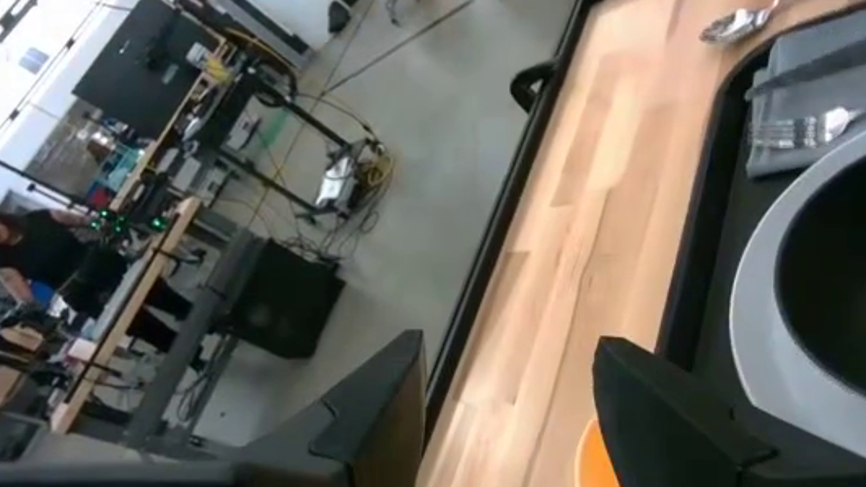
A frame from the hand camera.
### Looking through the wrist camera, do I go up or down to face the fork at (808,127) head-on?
up

